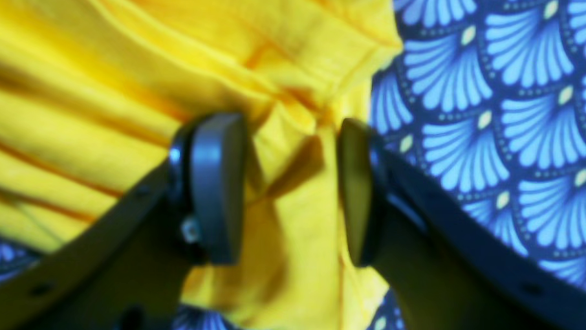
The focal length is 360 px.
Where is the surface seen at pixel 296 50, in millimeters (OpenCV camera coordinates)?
(1, -33, 103)

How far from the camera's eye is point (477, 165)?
0.120 metres

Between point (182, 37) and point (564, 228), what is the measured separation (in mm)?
139

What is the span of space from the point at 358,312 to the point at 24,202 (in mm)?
114

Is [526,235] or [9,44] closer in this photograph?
[9,44]

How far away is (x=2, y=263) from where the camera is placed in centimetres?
11.8

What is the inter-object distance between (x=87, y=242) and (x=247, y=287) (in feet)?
0.188

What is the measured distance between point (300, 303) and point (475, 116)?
84 millimetres

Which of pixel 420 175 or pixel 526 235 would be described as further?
pixel 526 235

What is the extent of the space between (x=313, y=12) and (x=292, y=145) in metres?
0.038

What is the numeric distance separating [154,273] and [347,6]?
0.272 feet

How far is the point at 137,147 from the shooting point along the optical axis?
0.101 m

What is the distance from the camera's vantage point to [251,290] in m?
0.112

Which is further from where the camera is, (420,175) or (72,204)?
(72,204)

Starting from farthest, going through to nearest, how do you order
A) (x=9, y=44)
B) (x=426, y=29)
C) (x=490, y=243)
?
1. (x=426, y=29)
2. (x=9, y=44)
3. (x=490, y=243)

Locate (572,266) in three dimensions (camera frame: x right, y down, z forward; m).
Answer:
(0.098, 0.035, 0.124)

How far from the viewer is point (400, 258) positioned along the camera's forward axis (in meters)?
0.081

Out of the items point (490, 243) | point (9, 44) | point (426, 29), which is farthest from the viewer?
point (426, 29)

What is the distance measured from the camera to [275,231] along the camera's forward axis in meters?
0.111

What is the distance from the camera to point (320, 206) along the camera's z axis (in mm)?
109

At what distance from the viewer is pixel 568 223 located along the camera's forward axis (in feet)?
0.401

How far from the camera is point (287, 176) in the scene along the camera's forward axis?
110 mm

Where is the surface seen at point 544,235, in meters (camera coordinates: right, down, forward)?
(0.087, 0.024, 0.122)
